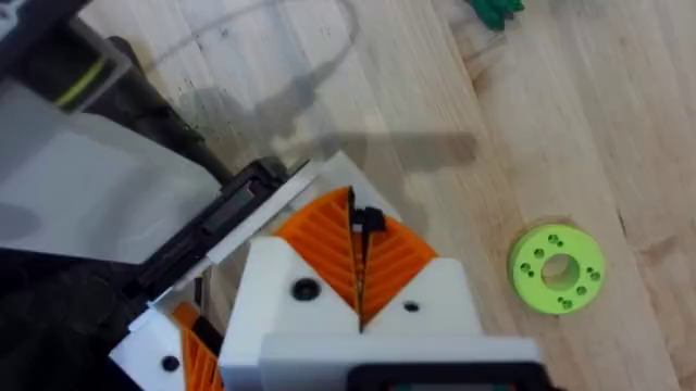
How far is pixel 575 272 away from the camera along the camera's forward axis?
0.386 m

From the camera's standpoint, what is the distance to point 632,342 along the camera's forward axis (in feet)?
1.350

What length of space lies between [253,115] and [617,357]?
1.467ft

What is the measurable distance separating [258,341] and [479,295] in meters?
0.333

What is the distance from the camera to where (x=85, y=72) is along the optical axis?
0.338 feet

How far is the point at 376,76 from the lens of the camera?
1.251ft

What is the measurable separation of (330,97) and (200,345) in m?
0.246

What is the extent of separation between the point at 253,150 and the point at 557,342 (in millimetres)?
368

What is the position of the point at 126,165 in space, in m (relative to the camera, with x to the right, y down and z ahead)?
(-0.087, -0.009, 0.154)

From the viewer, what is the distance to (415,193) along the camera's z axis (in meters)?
0.394

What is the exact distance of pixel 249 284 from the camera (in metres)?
0.144

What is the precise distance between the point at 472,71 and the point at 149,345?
1.125 ft

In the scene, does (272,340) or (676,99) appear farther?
(676,99)

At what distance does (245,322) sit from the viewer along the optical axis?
128 millimetres

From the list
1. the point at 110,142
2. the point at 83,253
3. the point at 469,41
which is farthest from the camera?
the point at 469,41

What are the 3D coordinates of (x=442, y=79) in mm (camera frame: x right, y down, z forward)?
(85, -105, 381)

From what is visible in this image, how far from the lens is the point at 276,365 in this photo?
4.19 inches

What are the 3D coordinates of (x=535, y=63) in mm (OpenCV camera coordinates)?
(174, -121, 379)

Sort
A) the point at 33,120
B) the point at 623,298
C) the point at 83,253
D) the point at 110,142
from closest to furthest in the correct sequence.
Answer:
the point at 33,120, the point at 110,142, the point at 83,253, the point at 623,298

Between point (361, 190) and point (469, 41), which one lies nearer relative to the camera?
point (361, 190)

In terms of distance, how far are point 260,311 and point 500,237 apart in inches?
12.65

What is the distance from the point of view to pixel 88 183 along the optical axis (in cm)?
14.7

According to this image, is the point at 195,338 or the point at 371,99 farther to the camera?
the point at 371,99
